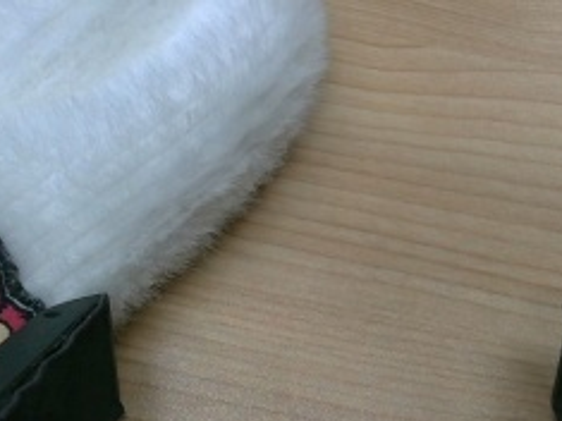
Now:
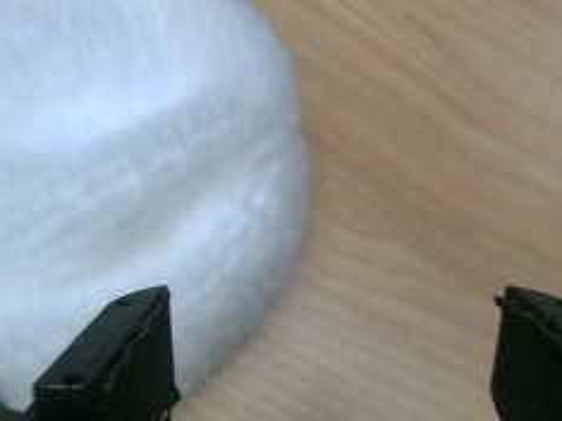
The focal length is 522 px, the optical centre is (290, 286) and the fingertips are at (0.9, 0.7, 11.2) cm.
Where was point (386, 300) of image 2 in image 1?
[445, 99]
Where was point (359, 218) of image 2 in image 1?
[387, 35]
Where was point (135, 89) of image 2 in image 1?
out of view
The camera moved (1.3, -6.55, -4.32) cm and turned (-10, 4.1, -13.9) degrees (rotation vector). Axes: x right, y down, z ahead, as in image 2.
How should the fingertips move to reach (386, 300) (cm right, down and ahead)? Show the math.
In image 1: (445, 99)
Lens distortion: small
Without the rotation = (445, 99) rotated by (10, -4.1, 13.9) degrees = (469, 37)
Parallax in y = 37 − 300 = -263 px
Pixels from centre = 37 − 286 = -249 px
Depth = (focal length × move down − pixels from centre × move ahead) ÷ parallax = (522 × (-6.55) − (-249) × (-4.32)) ÷ (-263) = (-3419.1 − 1075.68) ÷ (-263) = -4494.78 ÷ (-263) = 17.1 cm
Right of the camera = (x − centre x) × depth ÷ focal length = (386 − 290) × 17.1 ÷ 522 = 3.1 cm
Down from the camera = (y − centre y) × depth ÷ focal length = (300 − 286) × 17.1 ÷ 522 = 0.5 cm
From the fingertips = (right, down, depth) − fingertips = (3.1, 0.5, 17.1) − (0.9, 0.7, 11.2) = (2.2, -0.2, 5.9) cm
Between the fingers? no
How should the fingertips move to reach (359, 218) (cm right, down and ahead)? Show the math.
In image 1: (387, 35)
Lens distortion: small
Without the rotation = (387, 35) rotated by (10, -4.1, 13.9) degrees = (431, -52)
Parallax in y = -52 − 218 = -270 px
Pixels from centre = -52 − 286 = -338 px
Depth = (focal length × move down − pixels from centre × move ahead) ÷ parallax = (522 × (-6.55) − (-338) × (-4.32)) ÷ (-270) = (-3419.1 − 1460.16) ÷ (-270) = -4879.26 ÷ (-270) = 18.1 cm
Right of the camera = (x − centre x) × depth ÷ focal length = (359 − 290) × 18.1 ÷ 522 = 2.4 cm
Down from the camera = (y − centre y) × depth ÷ focal length = (218 − 286) × 18.1 ÷ 522 = -2.4 cm
From the fingertips = (right, down, depth) − fingertips = (2.4, -2.4, 18.1) − (0.9, 0.7, 11.2) = (1.5, -3.1, 6.9) cm
Between the fingers? no
